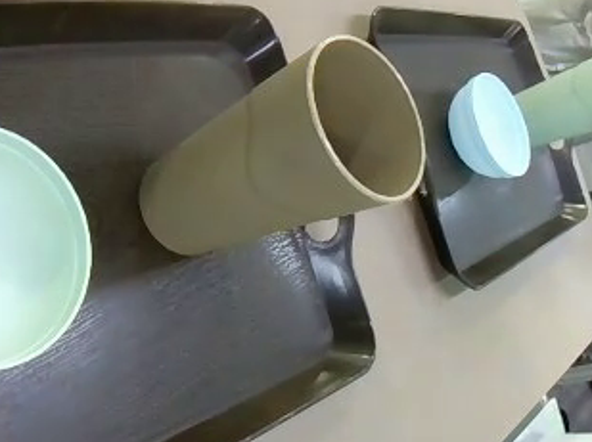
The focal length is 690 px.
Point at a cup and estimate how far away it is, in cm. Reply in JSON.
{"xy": [322, 142], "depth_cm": 31.0}
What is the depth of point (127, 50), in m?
0.448
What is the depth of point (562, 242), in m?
1.008
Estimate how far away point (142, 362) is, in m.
0.414
